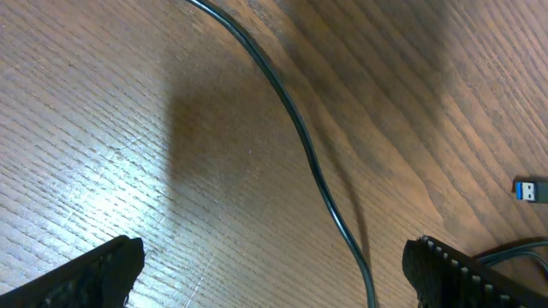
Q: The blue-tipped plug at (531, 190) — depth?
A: 19.2 cm
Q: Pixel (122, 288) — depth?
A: 8.5 cm
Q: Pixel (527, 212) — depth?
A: 20.2 cm
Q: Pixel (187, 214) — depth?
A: 14.9 cm
